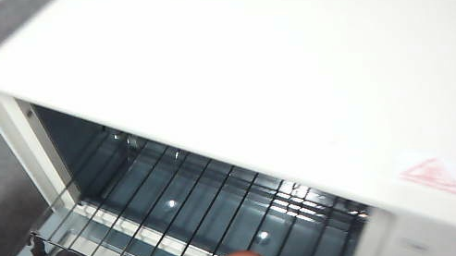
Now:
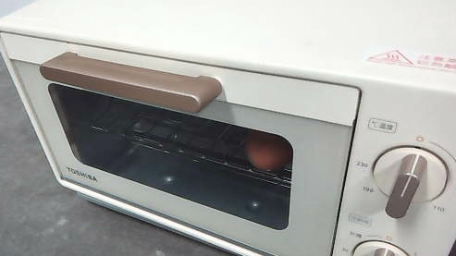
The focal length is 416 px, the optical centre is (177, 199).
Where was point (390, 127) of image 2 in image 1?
[421, 248]
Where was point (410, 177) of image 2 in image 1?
out of view
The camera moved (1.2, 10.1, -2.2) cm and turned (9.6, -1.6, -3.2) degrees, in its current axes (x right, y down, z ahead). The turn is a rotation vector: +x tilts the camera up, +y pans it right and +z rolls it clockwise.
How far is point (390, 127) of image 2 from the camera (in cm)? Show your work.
Same point in image 1: (421, 248)
Lens distortion: small
With the camera's turn undone = (421, 248) rotated by (-9.6, 1.6, 3.2) degrees = (441, 337)
Disparity in y = 337 − 127 = 210 px
Pixels from centre = 337 − 199 = 138 px
Depth = (focal length × move down − pixels from centre × move ahead) / disparity = (416 × 10.1 − 138 × (-2.2)) / 210 = (4201.6 − (-303.6)) / 210 = 4505.2 / 210 = 21.5 cm
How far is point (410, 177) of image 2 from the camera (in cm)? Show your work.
Same point in image 1: out of view, so can't triangulate
Depth ≈ 20.7 cm
